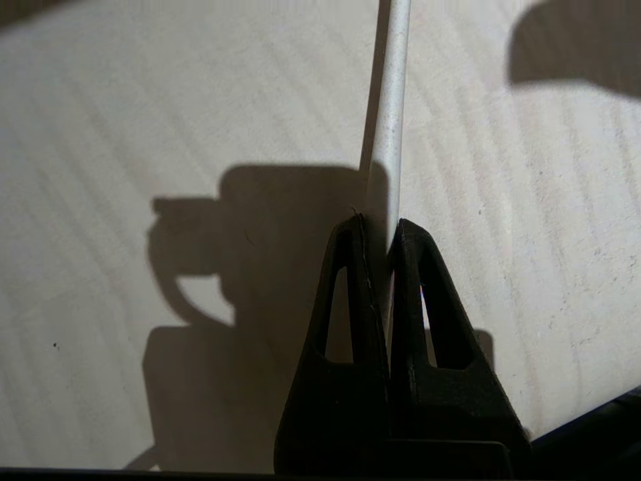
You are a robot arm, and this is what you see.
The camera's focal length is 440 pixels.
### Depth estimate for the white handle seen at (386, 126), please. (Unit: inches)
The white handle seen at (386, 126) sits about 5.2 inches away.

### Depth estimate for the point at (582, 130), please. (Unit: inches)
The point at (582, 130) sits about 5.4 inches away.

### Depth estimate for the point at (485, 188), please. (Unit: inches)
The point at (485, 188) sits about 5.4 inches away.

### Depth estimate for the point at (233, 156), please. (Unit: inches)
The point at (233, 156) sits about 5.3 inches away.

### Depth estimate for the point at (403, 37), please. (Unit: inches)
The point at (403, 37) sits about 5.1 inches away.

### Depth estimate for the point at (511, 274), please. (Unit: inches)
The point at (511, 274) sits about 5.5 inches away.

